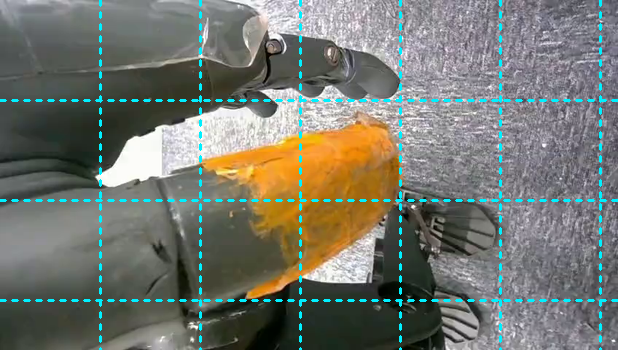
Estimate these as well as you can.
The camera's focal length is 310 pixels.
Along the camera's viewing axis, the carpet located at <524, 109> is 516 millimeters out.
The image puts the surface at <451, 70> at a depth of 586 millimeters.
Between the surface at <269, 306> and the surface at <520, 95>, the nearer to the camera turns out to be the surface at <269, 306>.
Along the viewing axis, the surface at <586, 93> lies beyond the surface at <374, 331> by 241 millimeters.
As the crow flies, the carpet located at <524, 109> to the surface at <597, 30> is 135 millimeters.
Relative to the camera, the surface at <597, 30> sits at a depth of 451 millimeters.
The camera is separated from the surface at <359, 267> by 770 millimeters.
